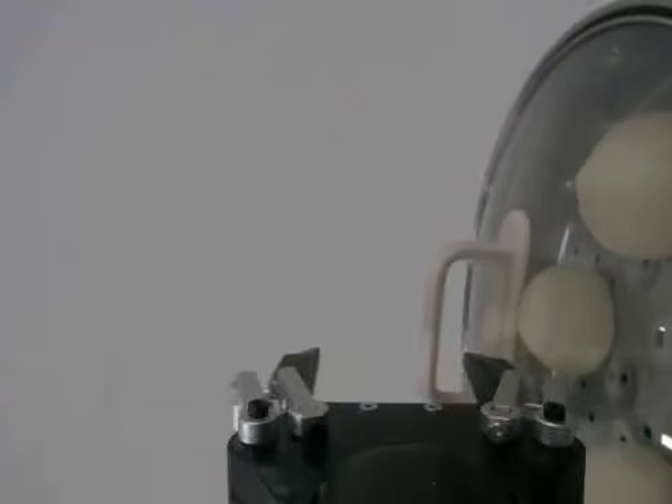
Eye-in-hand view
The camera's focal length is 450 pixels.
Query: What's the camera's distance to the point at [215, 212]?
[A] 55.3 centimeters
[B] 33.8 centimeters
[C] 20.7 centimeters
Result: [A]
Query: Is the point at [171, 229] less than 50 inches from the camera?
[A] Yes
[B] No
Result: [A]
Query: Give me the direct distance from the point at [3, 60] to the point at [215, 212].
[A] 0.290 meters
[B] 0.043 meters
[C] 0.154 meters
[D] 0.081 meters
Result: [A]
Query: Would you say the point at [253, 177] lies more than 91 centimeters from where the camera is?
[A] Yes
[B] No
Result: [B]
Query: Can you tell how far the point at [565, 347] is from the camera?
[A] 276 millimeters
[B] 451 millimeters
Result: [A]
